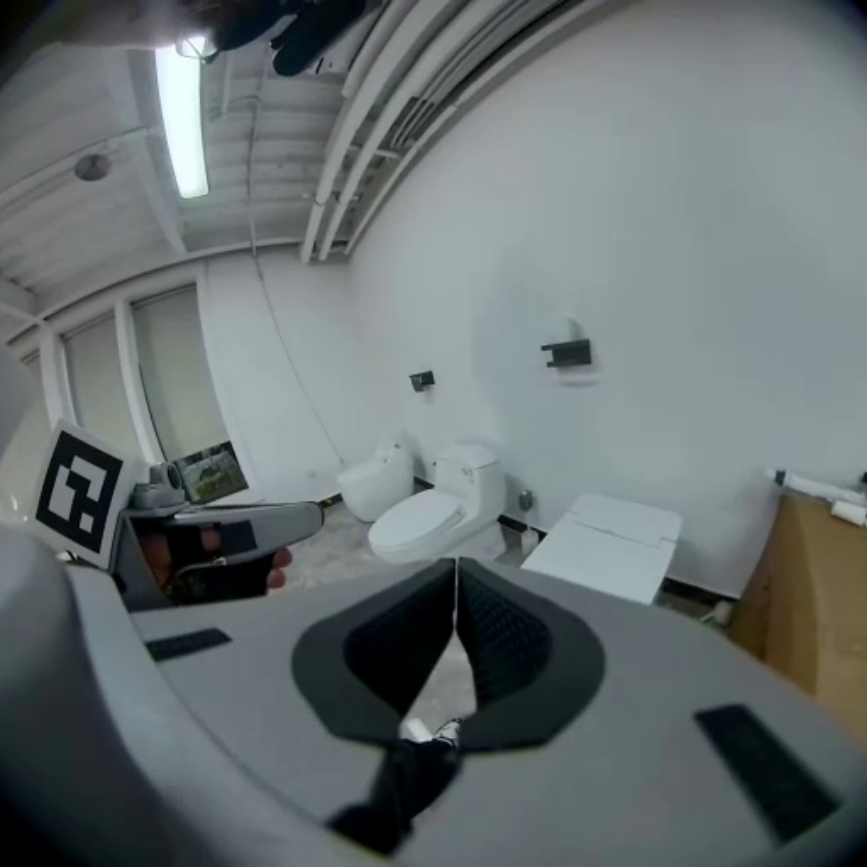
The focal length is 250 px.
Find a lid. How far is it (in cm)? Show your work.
Location: (429, 513)
Edge pixels: (369, 542), (456, 499)
Size in the image = √((456 − 369)² + (542 − 499)²) = 97 px
Physical size ≈ 46.4 cm
Distance = focal length × physical size / size in the image = 250 × 46.4 / 97 = 119.6 cm
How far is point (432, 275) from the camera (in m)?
1.444
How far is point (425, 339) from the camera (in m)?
1.716
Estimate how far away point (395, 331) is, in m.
2.016
